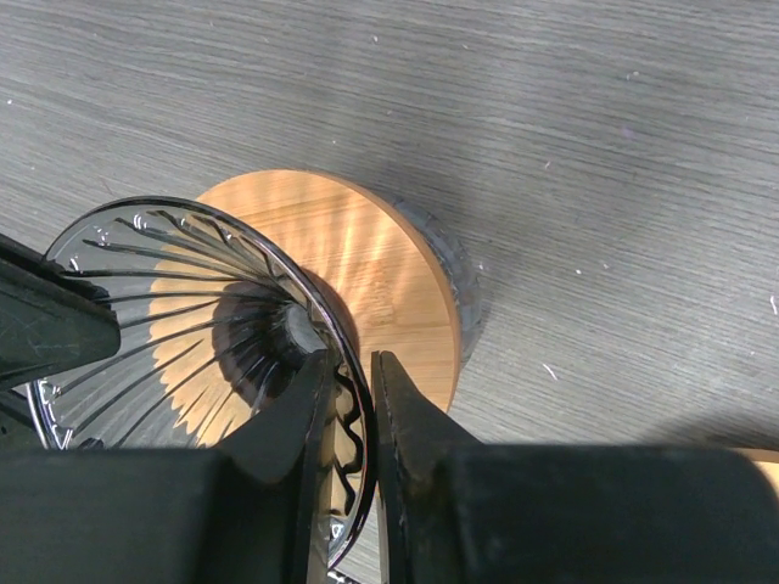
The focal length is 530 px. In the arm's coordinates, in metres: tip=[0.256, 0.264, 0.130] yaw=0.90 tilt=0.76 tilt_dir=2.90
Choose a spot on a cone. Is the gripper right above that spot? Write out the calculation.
Cone: pixel (183, 316)
Where the gripper would land: (378, 342)
Offset right in the picture ≈ -0.066 m
Offset up in the picture ≈ 0.006 m
Picture right, in the arm's axes = (cos(yaw), sin(yaw)) = (cos(0.90), sin(0.90)) = (0.622, 0.783)
Picture up, in the arm's axes = (-sin(yaw), cos(yaw)) = (-0.783, 0.622)
Move = offset right × picture right + offset up × picture up = -0.066 × (0.622, 0.783) + 0.006 × (-0.783, 0.622) = (-0.046, -0.048) m
Goal = tip + move = (0.256, 0.264) + (-0.046, -0.048) = (0.210, 0.216) m
Length of the move = √((-0.046)² + (-0.048)²) = 0.066 m
Lined up (within 0.02 m)? 0.066 ≥ 0.02, so no
